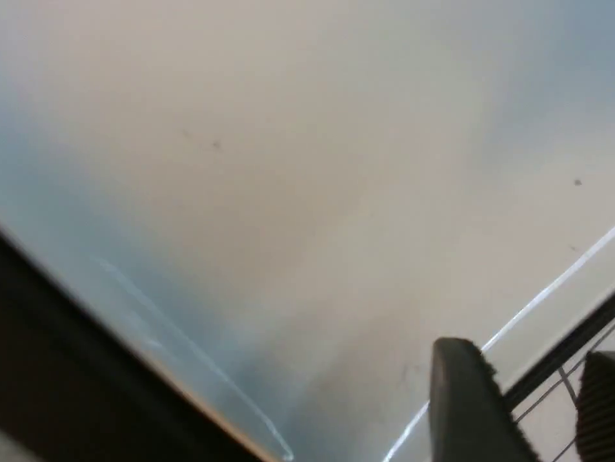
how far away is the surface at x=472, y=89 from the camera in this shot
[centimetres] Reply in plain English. From the lens, the surface at x=472, y=89 is about 16.0 centimetres away.
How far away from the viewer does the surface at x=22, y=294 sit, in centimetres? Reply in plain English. The estimated depth of the surface at x=22, y=294 from the camera is 11.8 centimetres.
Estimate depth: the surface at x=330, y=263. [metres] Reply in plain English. Seen from the camera, the surface at x=330, y=263 lies at a depth of 0.165 metres.
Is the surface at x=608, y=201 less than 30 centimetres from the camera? yep
